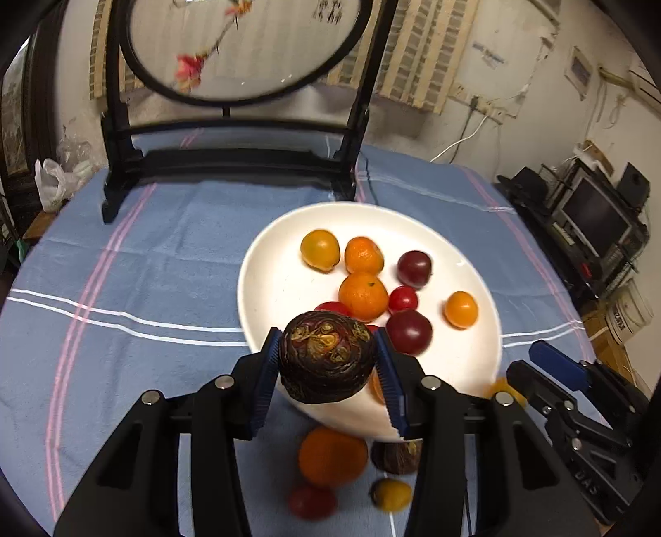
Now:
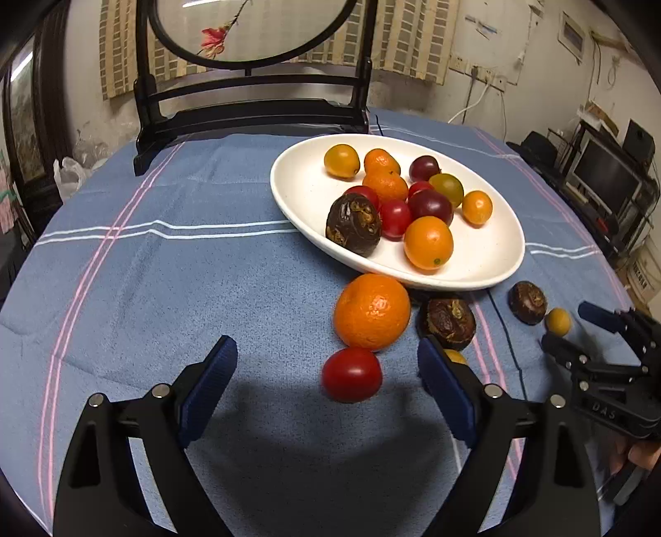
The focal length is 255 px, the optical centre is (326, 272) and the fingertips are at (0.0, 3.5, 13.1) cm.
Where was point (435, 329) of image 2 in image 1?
[389, 466]
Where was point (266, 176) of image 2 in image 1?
[238, 258]
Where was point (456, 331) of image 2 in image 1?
[407, 466]
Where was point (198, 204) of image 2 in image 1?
[166, 292]
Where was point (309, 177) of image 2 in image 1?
[283, 267]
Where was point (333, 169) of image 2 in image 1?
[309, 260]
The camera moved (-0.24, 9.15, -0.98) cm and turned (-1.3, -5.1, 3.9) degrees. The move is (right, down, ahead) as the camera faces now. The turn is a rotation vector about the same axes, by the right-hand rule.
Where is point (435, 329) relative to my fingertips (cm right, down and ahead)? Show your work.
In image 1: (389, 466)
Lens distortion: too large to triangulate
Estimated depth ≈ 14.1 cm
Right of the camera ≈ 6.6 cm
Down from the camera ≈ 3.4 cm
Offset = (right, down, depth) − fingertips = (6.6, 3.4, 14.1) − (0.0, 3.5, 13.1) = (6.6, -0.1, 1.0) cm
Is that point where the fingertips would close? no
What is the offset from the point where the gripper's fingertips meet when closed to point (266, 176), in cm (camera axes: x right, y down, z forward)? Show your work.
In image 1: (238, 258)
Lens distortion: too large to triangulate
Estimated depth ≈ 27.4 cm
Right of the camera ≈ -6.9 cm
Down from the camera ≈ -11.1 cm
Offset = (right, down, depth) − fingertips = (-6.9, -11.1, 27.4) − (0.0, 3.5, 13.1) = (-6.9, -14.6, 14.3) cm
Is that point where the fingertips would close? no
